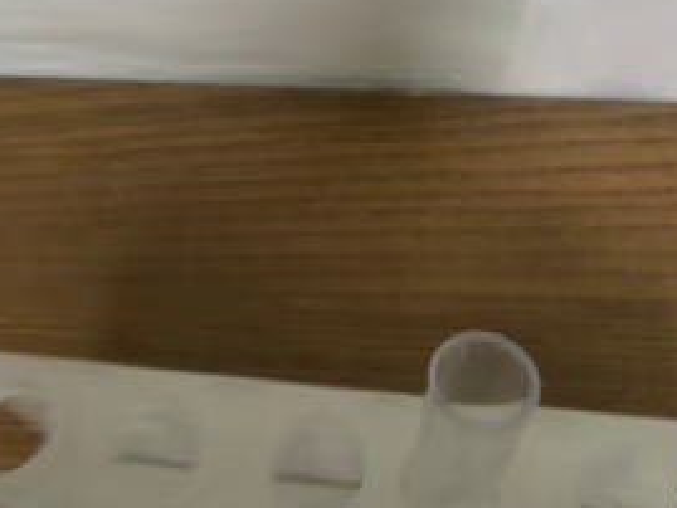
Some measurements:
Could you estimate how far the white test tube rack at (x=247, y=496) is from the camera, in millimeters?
Around 157 millimeters.
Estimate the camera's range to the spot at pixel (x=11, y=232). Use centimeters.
Around 28.7 centimeters.
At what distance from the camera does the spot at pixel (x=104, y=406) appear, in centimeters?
Around 16.3 centimeters.
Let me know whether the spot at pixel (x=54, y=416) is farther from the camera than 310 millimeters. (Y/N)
N.
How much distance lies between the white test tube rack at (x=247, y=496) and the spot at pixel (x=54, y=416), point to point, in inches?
Around 1.7 inches.
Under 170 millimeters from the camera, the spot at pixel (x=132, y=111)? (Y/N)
N.
